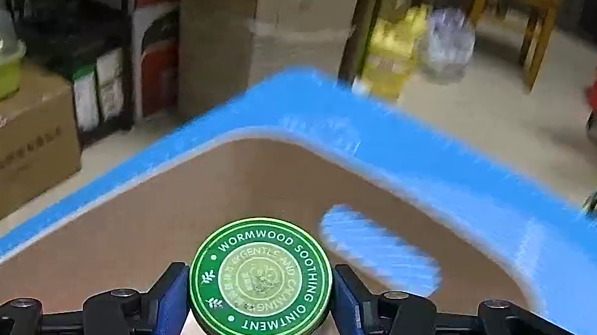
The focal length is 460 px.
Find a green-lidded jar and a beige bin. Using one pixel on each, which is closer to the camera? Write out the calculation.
Green-lidded jar: pixel (258, 275), depth ≈ 12.5 cm
Beige bin: pixel (152, 222), depth ≈ 24.7 cm
Compare the depths: 12.5 < 24.7
Closer: green-lidded jar
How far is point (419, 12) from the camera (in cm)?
158.7
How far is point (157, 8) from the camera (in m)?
1.057
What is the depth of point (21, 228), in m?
0.339
